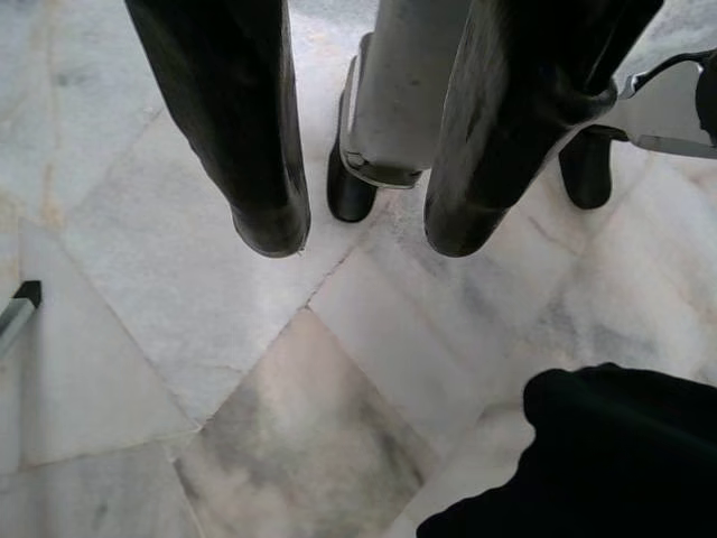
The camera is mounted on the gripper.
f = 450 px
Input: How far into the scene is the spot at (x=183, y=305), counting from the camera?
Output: 616 mm
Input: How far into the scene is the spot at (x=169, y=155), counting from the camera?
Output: 607 mm
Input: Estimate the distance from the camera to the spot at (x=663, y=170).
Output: 670 mm
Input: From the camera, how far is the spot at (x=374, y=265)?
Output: 636 mm
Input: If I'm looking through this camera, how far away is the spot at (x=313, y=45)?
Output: 611 mm
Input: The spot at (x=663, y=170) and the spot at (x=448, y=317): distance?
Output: 399 mm
